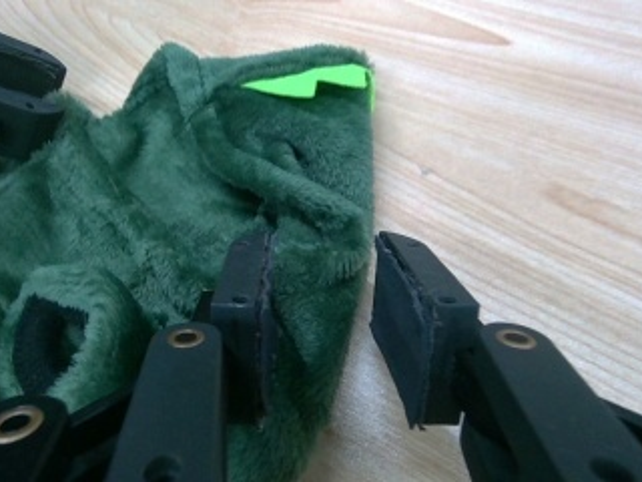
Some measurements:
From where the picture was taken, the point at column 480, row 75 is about 16 cm away.
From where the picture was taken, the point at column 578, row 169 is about 14 cm away.
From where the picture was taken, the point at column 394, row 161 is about 15 cm away.
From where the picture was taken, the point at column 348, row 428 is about 11 cm away.
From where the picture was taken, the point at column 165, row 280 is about 11 cm away.
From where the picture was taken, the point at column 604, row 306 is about 12 cm away.
